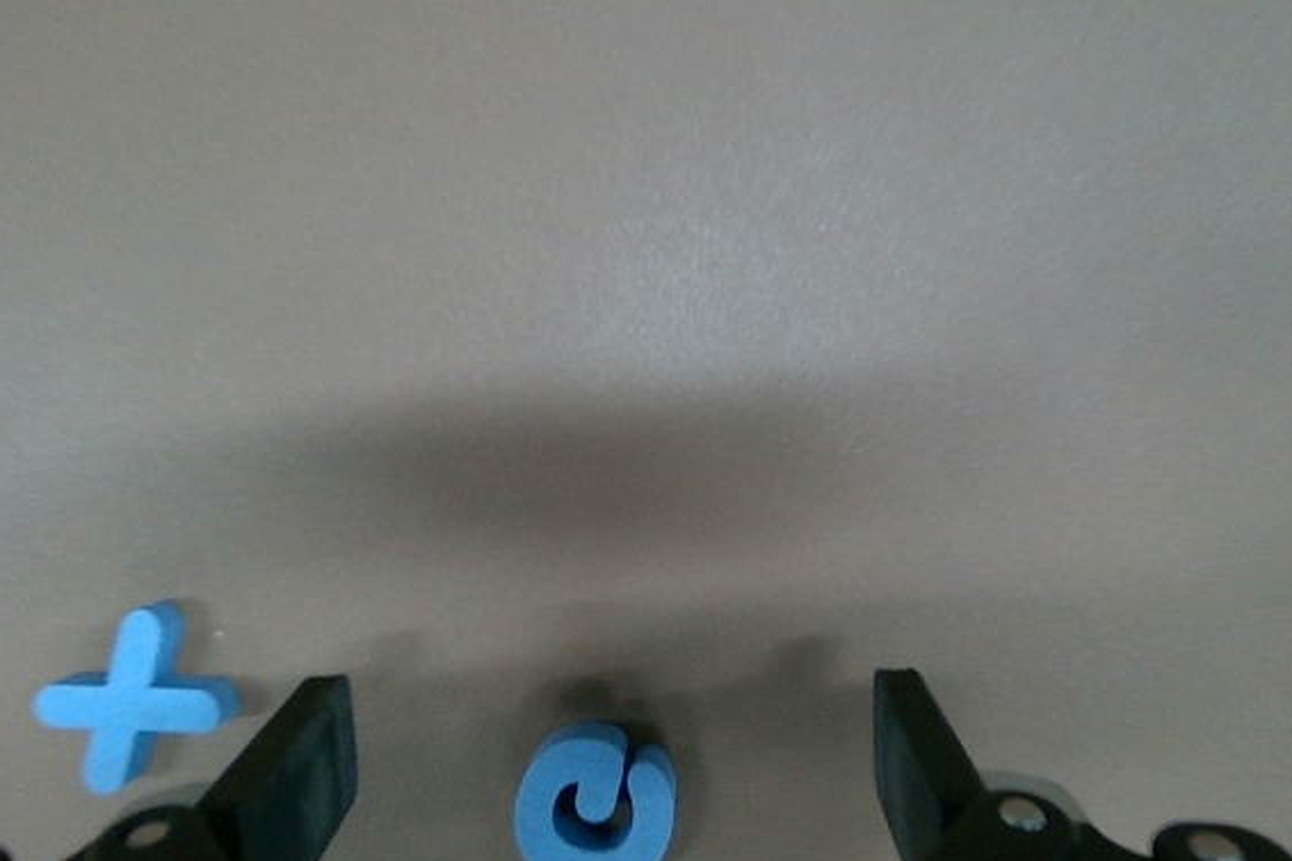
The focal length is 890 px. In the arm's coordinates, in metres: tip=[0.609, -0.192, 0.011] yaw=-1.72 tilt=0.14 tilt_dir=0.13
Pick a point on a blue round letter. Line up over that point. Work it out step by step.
Blue round letter: pixel (594, 809)
Going straight down, the gripper lands at: (622, 663)
Error right in the picture: about -0.005 m
Error up in the picture: about -0.022 m
Picture right, in the arm's axes = (cos(yaw), sin(yaw)) = (cos(-1.72), sin(-1.72)) = (-0.149, -0.989)
Picture up, in the arm's axes = (-sin(yaw), cos(yaw)) = (0.989, -0.149)
Move = error right * picture right + error up * picture up = -0.005 * (-0.149, -0.989) + (-0.022) * (0.989, -0.149) = (-0.021, 0.008) m
Goal = tip + move = (0.609, -0.192) + (-0.021, 0.008) = (0.588, -0.184) m
Length of the move = sqrt((-0.021)^2 + 0.008^2) = 0.022 m
Lined up already (within 0.02 m)? 0.022 >= 0.02, so no
